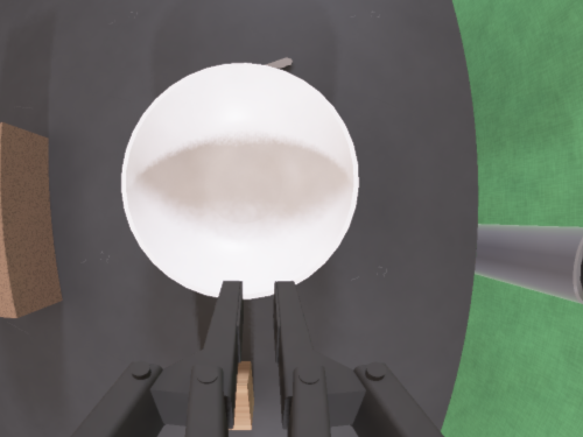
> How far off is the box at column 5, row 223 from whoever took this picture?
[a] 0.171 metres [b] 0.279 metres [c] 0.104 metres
a
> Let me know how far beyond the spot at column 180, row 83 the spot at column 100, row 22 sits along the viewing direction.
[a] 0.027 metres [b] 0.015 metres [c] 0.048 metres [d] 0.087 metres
c
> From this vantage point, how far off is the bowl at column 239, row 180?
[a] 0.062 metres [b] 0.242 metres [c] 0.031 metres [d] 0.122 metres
b
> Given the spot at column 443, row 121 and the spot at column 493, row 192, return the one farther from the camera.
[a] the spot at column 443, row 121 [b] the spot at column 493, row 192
b
